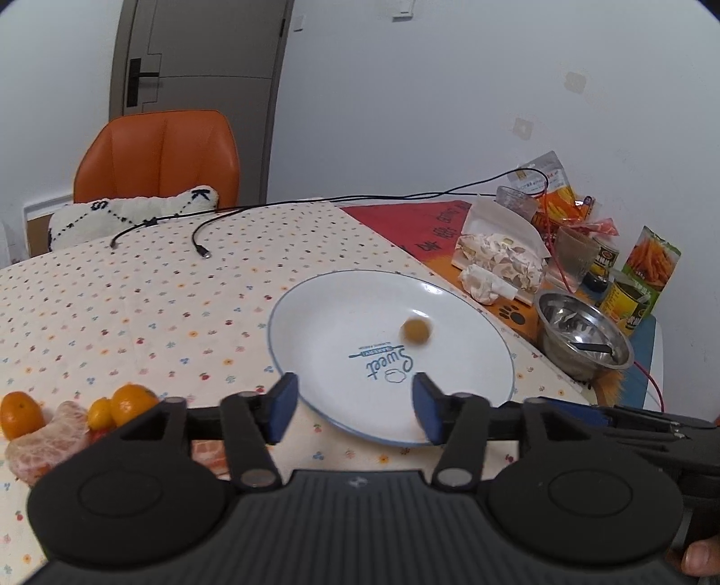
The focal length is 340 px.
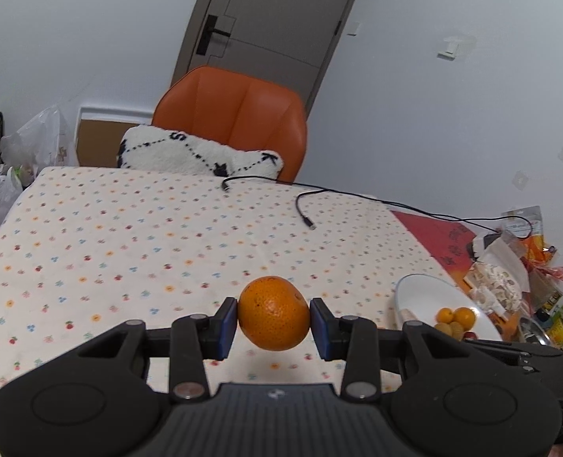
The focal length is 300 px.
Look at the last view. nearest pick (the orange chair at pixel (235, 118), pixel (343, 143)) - the orange chair at pixel (235, 118)
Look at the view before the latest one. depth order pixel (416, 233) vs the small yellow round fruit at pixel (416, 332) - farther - pixel (416, 233)
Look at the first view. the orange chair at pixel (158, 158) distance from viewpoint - 72.2 centimetres
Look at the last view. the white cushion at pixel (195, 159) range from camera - 76.5 centimetres
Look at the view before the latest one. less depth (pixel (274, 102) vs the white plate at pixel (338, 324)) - the white plate at pixel (338, 324)
